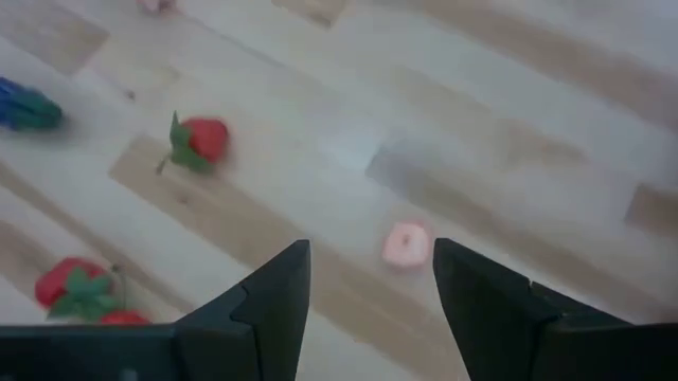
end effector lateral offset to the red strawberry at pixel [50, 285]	Left: 171 mm
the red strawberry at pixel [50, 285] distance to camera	188 mm
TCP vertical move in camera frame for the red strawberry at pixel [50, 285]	Down
